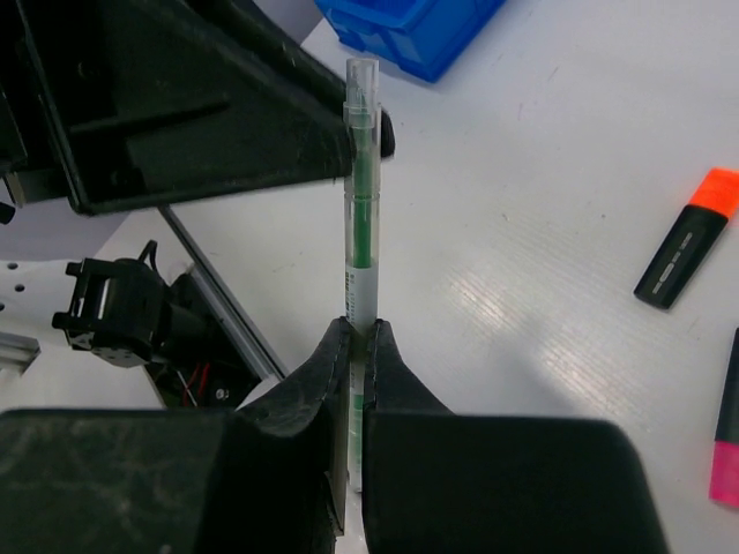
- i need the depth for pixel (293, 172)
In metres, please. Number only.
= 0.115
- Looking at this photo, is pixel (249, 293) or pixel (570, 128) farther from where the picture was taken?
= pixel (249, 293)
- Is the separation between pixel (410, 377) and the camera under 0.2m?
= Yep.
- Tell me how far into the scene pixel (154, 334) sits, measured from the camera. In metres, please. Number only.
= 0.406
